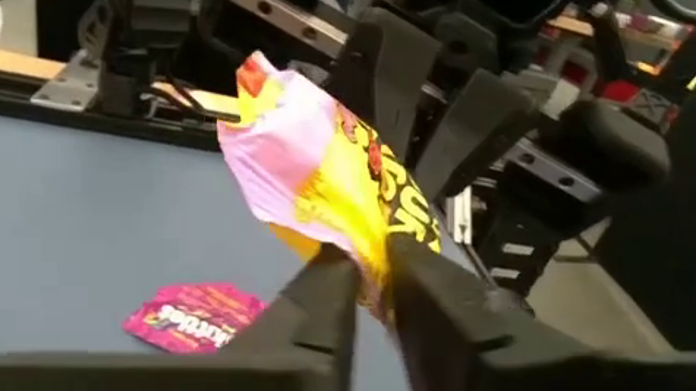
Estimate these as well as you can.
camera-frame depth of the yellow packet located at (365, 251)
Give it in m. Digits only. 0.092
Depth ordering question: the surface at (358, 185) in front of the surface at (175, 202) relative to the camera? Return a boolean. true
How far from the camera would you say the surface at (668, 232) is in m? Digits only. 2.090
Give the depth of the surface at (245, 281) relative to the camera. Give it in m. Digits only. 0.359
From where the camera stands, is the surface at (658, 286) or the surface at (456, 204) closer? surface at (456, 204)
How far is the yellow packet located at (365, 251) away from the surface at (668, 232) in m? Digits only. 2.426
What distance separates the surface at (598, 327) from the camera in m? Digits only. 1.926
